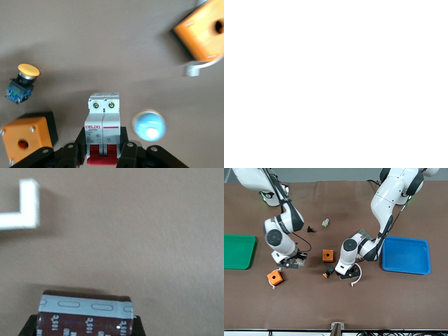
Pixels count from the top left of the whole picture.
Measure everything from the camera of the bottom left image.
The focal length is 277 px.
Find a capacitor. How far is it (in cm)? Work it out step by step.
Pixel: (83, 323)
Edge pixels: (37, 318), (132, 327)
Size in pixels = sqrt((132 - 37)^2 + (327 - 318)^2) = 95 px
Physical size ≈ 4.5 cm
Depth = focal length * physical size / size in pixels = 277 * 4.5 / 95 = 13.1 cm
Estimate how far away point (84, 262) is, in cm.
16.8
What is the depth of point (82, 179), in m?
0.171
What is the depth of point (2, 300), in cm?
16.2
